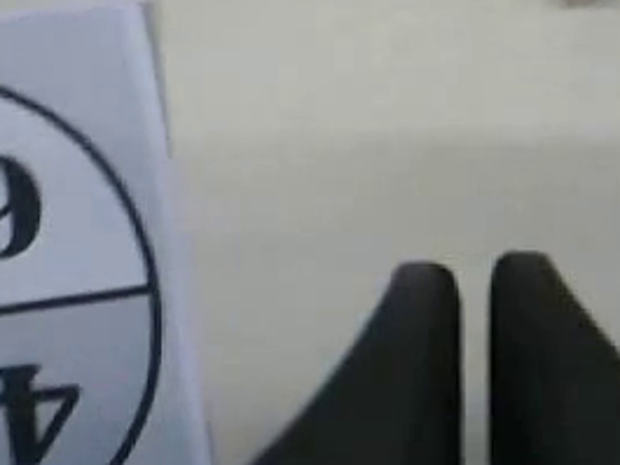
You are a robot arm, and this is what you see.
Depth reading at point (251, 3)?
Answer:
24.9 centimeters
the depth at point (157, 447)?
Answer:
26.3 centimeters
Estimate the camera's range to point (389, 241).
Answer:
24.9 centimeters
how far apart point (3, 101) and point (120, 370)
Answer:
6.4 centimeters
